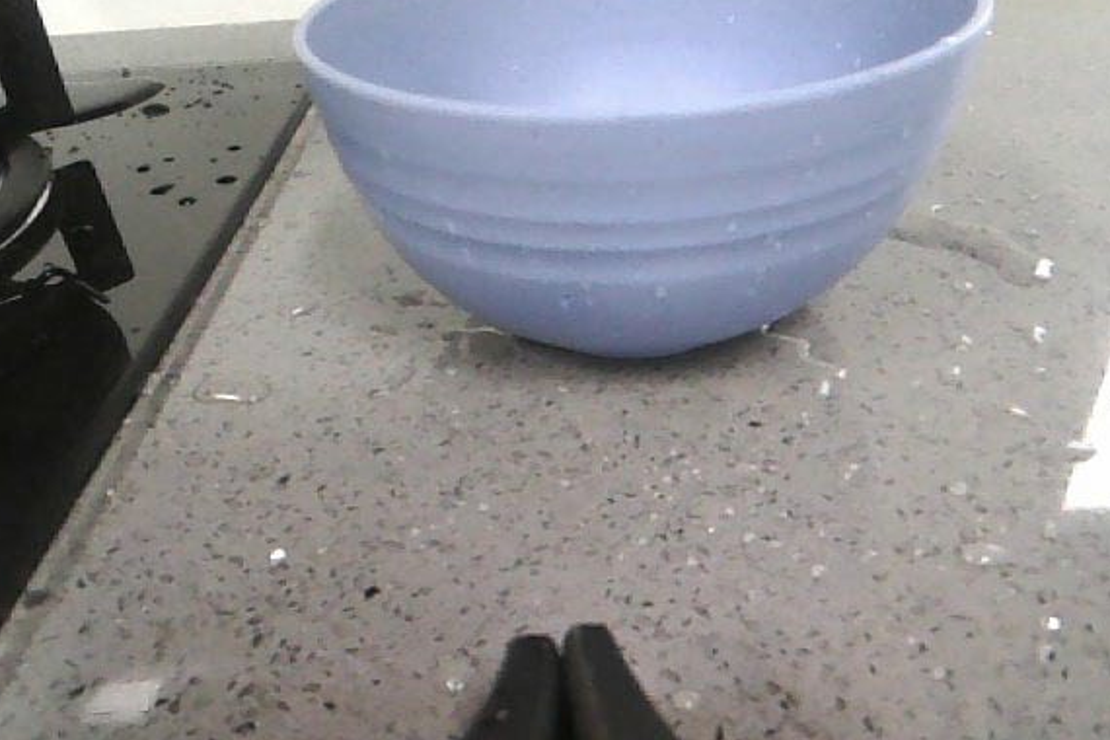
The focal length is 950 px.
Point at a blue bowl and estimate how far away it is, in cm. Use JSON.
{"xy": [624, 174], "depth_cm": 16.8}
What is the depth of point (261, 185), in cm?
33.1
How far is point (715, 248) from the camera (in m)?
0.181
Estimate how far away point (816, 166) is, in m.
0.168
